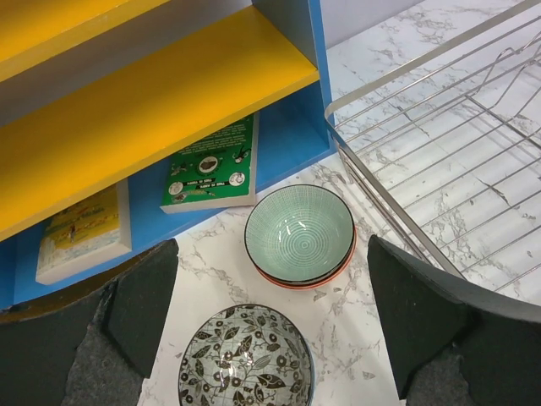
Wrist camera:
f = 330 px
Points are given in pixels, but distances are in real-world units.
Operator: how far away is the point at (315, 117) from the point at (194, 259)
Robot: roughly 0.251 metres
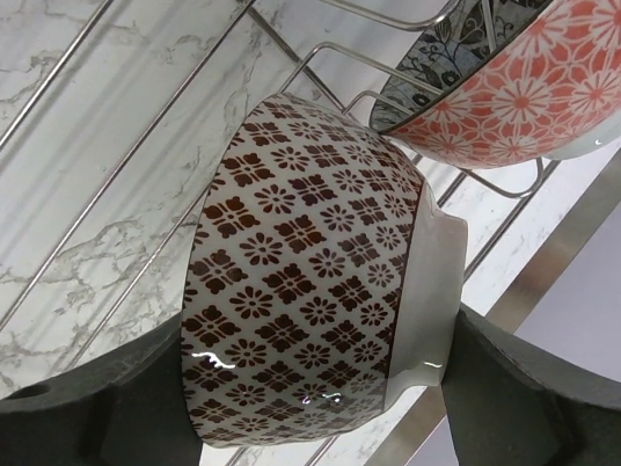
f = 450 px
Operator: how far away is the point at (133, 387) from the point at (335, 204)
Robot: roughly 0.055 metres
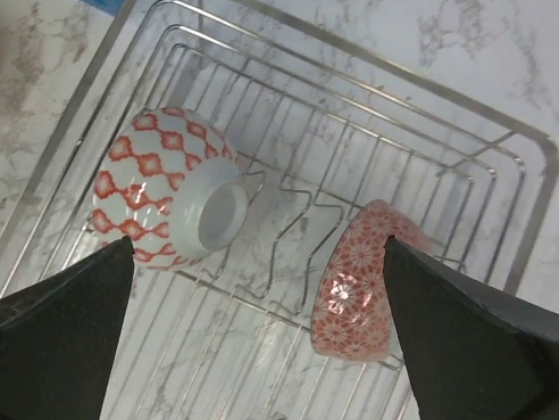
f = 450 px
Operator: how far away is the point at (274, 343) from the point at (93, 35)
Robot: roughly 0.314 metres
